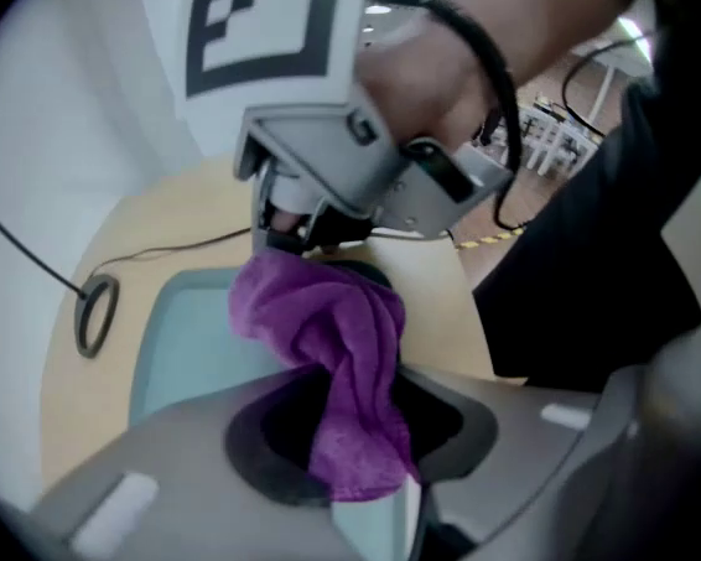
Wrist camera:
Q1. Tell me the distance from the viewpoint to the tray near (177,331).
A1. 14.4 cm

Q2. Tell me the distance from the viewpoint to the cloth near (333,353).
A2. 8.8 cm

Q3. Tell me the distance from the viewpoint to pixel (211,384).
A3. 11.9 cm

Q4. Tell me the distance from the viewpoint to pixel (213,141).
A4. 61.5 cm

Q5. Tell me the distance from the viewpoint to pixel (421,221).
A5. 10.8 cm

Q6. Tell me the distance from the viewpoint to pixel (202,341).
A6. 14.2 cm

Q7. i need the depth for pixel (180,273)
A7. 16.4 cm

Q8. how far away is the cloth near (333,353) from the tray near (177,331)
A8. 17.5 cm

